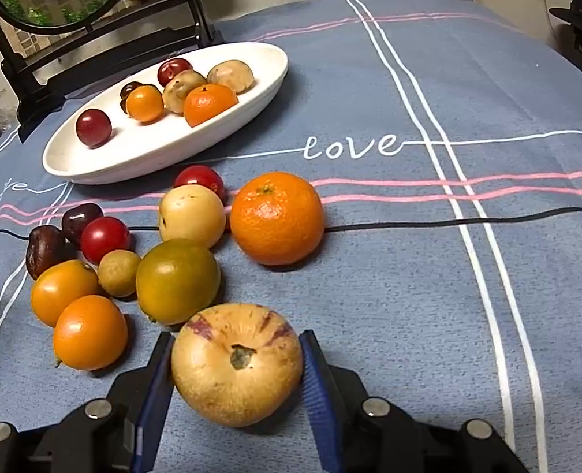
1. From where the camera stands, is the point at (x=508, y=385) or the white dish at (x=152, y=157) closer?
point at (x=508, y=385)
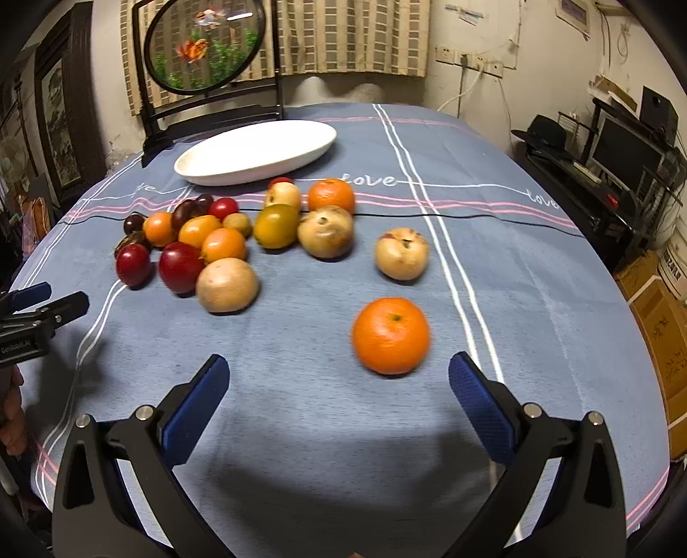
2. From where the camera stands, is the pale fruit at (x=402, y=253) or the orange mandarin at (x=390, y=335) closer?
orange mandarin
